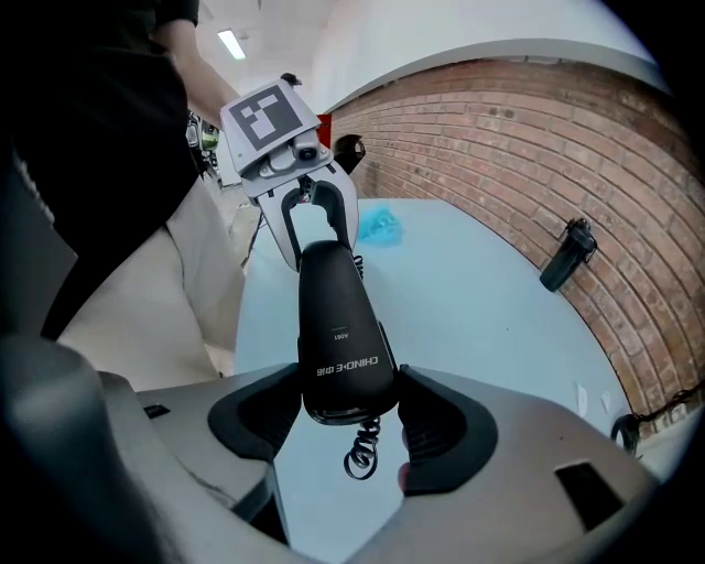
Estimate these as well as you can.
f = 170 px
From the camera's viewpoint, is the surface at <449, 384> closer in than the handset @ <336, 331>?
yes

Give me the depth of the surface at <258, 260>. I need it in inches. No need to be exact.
I'd estimate 13 in.

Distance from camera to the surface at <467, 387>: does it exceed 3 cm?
yes

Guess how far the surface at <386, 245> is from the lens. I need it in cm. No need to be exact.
Maybe 37 cm.

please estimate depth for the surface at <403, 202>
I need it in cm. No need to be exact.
Somewhere near 59 cm.

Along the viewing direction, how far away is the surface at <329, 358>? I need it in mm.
Somewhere near 103 mm.

